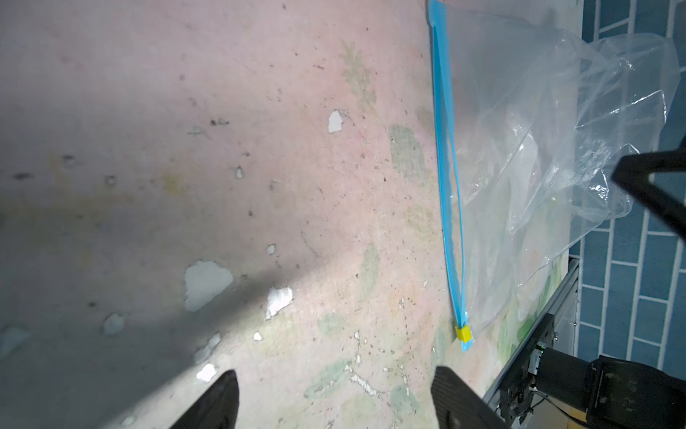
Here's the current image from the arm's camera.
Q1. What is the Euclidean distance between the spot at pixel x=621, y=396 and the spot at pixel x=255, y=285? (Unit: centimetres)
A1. 43.9

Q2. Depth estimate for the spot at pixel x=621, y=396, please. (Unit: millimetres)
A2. 282

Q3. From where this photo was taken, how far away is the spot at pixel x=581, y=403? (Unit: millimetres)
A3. 307

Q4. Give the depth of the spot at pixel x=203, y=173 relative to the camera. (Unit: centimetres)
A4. 9.9

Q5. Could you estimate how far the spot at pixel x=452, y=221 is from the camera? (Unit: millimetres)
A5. 220

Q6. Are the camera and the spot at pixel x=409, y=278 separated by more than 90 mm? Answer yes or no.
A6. Yes.

